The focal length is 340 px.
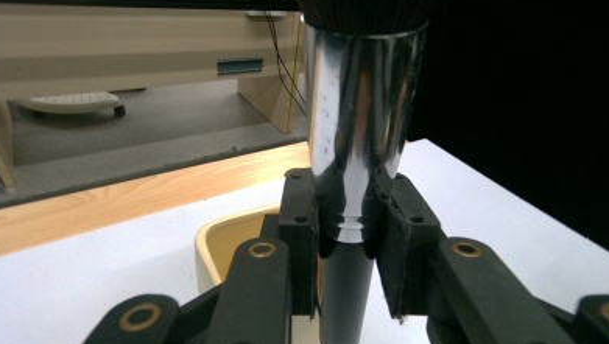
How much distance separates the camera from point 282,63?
1.564m

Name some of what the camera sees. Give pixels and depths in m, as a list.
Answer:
- cup [220, 243]: 0.223 m
- brush [354, 147]: 0.072 m

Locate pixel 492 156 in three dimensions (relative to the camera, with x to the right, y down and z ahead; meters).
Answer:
(0.552, -0.046, 0.975)

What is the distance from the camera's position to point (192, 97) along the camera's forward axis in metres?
2.034

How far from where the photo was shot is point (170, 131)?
1686mm

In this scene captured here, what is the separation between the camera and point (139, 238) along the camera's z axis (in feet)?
1.095

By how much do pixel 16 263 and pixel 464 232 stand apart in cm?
45.7

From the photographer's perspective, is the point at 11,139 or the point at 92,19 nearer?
the point at 92,19

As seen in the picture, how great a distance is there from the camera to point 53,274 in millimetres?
291

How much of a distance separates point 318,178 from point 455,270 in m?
0.036

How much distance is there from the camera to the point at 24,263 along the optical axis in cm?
29.6

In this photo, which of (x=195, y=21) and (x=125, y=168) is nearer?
(x=195, y=21)

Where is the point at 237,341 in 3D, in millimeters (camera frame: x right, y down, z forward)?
(-9, 24, 48)

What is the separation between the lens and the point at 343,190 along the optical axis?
0.080 meters

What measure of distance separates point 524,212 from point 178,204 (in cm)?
45.3

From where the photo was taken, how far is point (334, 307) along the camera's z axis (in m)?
0.111

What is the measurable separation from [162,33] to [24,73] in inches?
17.72

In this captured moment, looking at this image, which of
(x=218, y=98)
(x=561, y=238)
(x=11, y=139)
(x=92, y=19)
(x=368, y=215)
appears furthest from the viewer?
(x=218, y=98)
